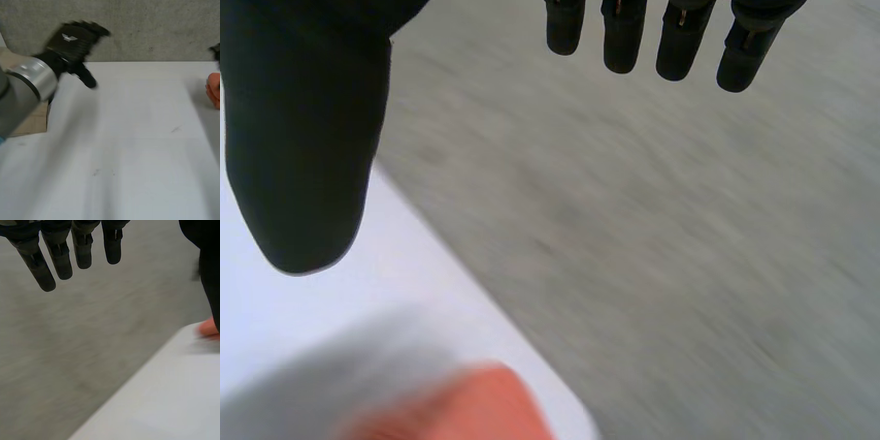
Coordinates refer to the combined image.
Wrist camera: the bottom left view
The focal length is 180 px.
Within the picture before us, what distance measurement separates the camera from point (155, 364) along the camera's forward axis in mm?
719

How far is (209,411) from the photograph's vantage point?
0.36 meters

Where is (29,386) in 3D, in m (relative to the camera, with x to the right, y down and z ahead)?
(-0.253, 0.176, 0.571)

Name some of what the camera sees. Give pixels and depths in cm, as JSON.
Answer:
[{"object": "orange cloth", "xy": [207, 327], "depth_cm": 62.9}]

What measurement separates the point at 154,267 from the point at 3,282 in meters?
0.68

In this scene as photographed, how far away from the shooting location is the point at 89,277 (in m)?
0.73

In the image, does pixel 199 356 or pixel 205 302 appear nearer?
pixel 199 356

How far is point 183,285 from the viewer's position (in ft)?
3.33

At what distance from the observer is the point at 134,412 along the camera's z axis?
20.16 inches

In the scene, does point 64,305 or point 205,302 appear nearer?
point 64,305

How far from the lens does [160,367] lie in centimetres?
67.7

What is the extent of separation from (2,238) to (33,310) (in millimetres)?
254

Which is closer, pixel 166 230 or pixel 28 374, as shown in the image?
pixel 28 374

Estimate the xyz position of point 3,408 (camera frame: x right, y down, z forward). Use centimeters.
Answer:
(-30.8, 22.8, 53.2)

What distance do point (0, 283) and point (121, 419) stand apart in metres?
0.56

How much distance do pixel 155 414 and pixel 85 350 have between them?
0.34 m

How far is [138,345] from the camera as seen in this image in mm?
798

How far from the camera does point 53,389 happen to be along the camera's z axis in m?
0.60
